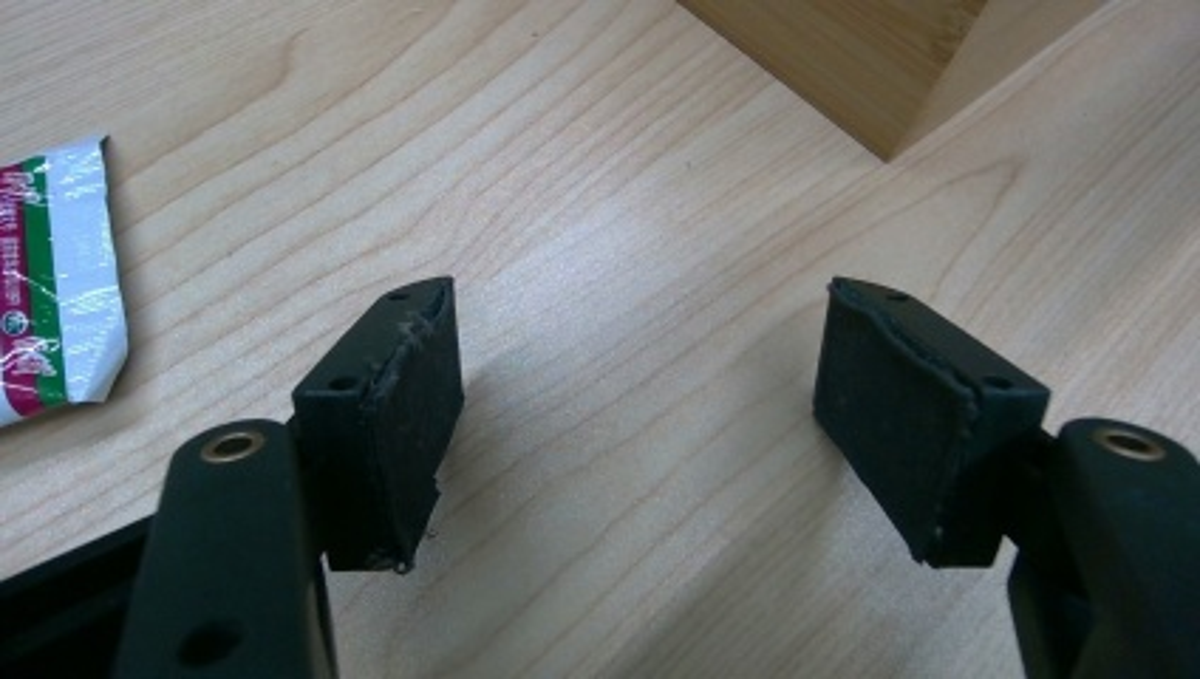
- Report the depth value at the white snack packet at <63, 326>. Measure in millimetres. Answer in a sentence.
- That's 104 mm.
